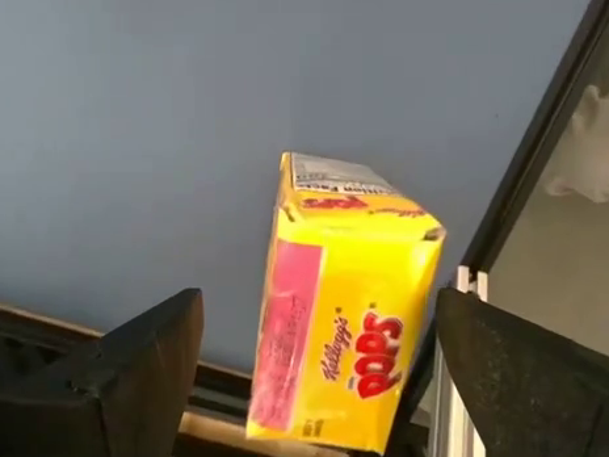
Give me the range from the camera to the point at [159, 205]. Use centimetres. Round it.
Approx. 22 centimetres

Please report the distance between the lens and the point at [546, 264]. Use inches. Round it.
Approx. 44 inches

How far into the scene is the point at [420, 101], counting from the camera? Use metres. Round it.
Approx. 0.21 metres

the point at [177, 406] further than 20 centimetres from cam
No

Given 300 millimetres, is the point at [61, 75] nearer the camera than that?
Yes

